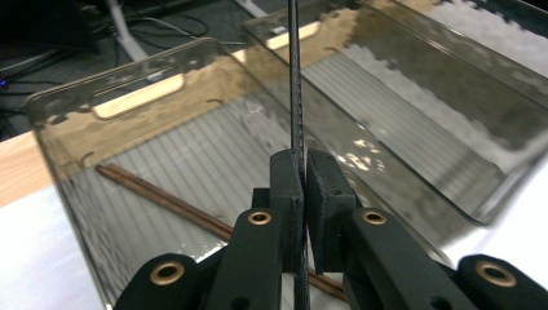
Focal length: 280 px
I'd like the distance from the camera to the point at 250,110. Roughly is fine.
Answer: Close to 10 inches.
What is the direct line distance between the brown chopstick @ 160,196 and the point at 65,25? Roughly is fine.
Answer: About 52 inches, straight-line.
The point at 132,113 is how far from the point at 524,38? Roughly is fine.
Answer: Roughly 20 inches.
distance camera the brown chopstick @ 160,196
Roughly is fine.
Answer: Estimated at 9 inches.
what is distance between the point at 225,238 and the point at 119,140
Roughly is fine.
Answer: About 6 inches apart.
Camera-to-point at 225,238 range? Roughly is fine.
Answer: 9 inches from the camera.
